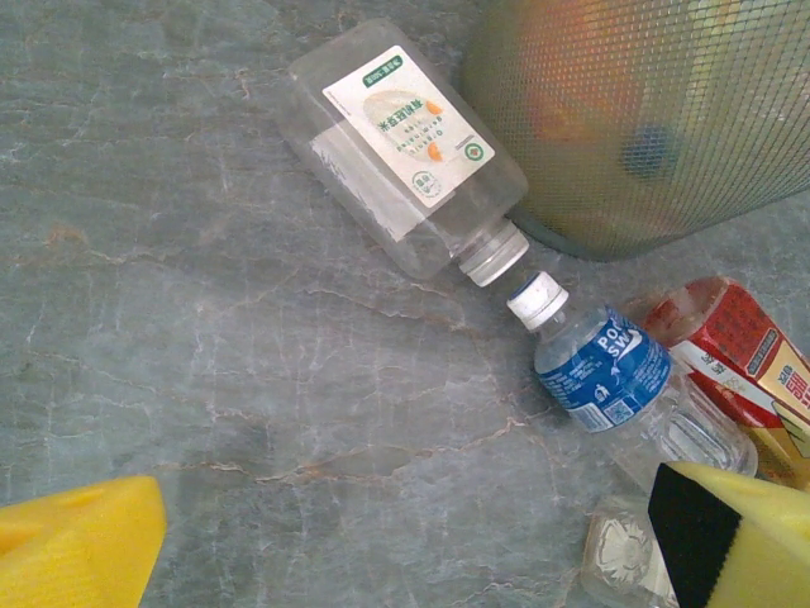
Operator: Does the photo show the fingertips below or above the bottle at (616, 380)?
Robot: below
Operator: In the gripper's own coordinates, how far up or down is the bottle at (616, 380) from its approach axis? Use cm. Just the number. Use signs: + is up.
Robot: -8.1
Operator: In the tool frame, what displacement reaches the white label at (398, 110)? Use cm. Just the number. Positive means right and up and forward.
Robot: [-0.5, 4.9, 22.9]
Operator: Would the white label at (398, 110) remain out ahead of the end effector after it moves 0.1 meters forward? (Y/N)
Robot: Y
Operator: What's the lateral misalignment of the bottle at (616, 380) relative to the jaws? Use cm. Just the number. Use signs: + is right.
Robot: 11.4
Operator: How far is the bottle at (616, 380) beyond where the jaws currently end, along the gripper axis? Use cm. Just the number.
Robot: 15.5
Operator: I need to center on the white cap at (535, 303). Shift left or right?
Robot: right
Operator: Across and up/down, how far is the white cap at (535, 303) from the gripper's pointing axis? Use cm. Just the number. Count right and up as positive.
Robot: [7.4, -5.1]
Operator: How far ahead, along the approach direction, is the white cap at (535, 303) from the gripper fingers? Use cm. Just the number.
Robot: 18.8
